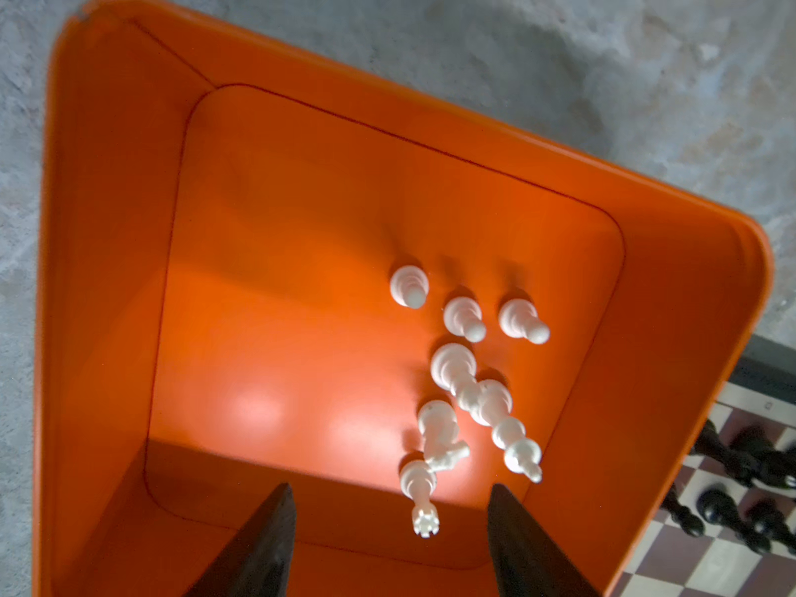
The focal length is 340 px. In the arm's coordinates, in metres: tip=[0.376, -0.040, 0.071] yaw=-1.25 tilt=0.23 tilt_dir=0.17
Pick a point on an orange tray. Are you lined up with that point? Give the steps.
Orange tray: at (252, 175)
Where the gripper would land: (382, 396)
Gap right in the image ≈ -0.049 m
Gap up in the image ≈ 0.088 m
Image right, in the arm's axes = (cos(yaw), sin(yaw)) = (cos(-1.25), sin(-1.25)) = (0.315, -0.949)
Image up, in the arm's axes = (-sin(yaw), cos(yaw)) = (0.949, 0.315)
Move = gap right · image right + gap up · image up = -0.049 · (0.315, -0.949) + 0.088 · (0.949, 0.315) = (0.068, 0.074) m
New position = tip + move = (0.376, -0.040) + (0.068, 0.074) = (0.444, 0.034) m
Length of the move = √(0.068² + 0.074²) = 0.100 m
Lined up (within 0.02 m)? 0.100 ≥ 0.02, so no
